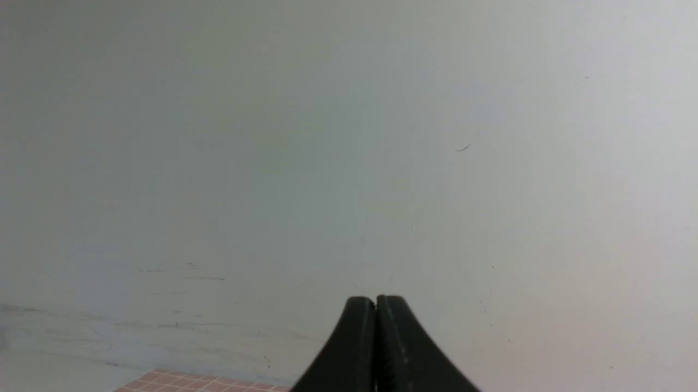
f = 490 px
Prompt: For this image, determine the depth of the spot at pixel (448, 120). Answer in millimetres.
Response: around 780 mm

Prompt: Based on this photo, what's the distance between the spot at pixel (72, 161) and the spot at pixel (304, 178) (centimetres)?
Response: around 48.4 cm

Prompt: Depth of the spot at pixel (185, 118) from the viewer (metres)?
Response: around 0.901 m

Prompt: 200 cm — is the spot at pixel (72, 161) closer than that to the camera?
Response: yep

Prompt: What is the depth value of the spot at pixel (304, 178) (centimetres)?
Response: around 86.0 cm

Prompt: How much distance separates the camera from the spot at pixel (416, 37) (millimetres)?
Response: around 775 mm

